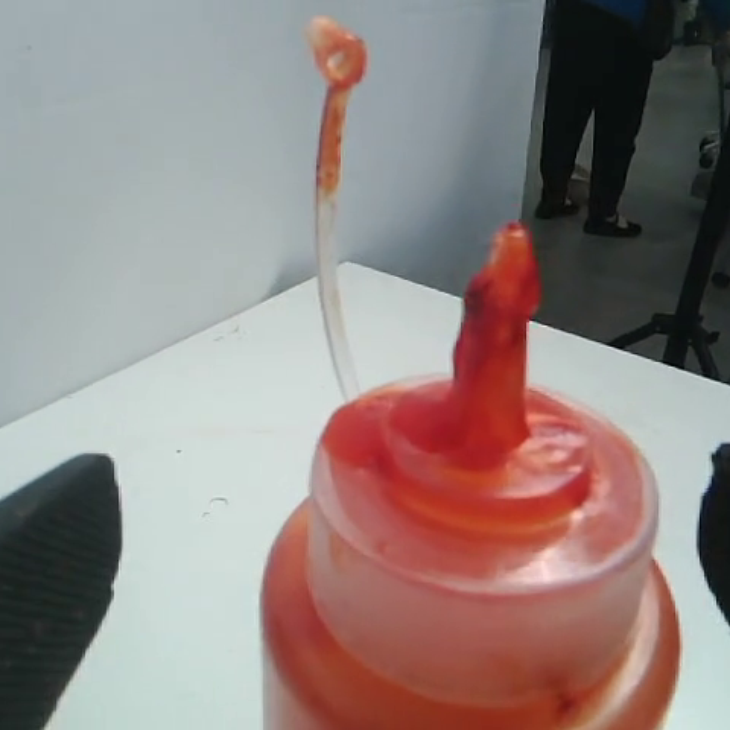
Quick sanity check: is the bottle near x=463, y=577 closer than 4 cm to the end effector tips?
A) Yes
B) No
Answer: A)
